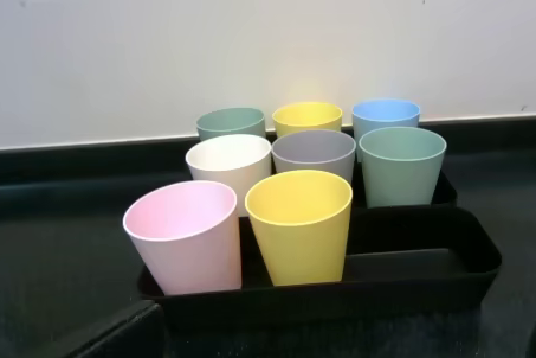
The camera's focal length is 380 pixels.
I need the yellow cup at (299,200) at the pink-white cup at (181,219). Do I move it left or right in the picture?
Answer: Left.
In the image, should the yellow cup at (299,200) move up or down to reach the black tray at (423,255)?
Answer: Down.
If you use the pink-white cup at (181,219) as a reference, is the black tray at (423,255) on the left or the right in the photo?
Answer: Right.
From this view, does the yellow cup at (299,200) appear narrower than 3 cm? (Y/N)
Answer: N.
Assess: is the pink-white cup at (181,219) too wide for a finger spread of 3 cm? (Y/N)
Answer: Y.
